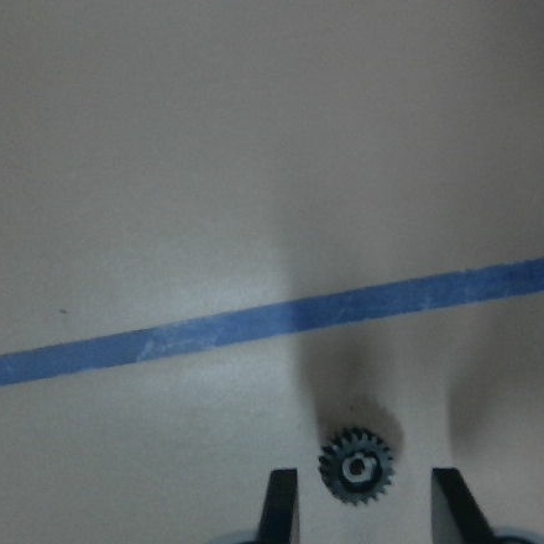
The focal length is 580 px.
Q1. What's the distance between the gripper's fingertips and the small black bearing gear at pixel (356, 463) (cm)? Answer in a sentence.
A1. Right now, the small black bearing gear at pixel (356, 463) is 1.9 centimeters from the gripper tips.

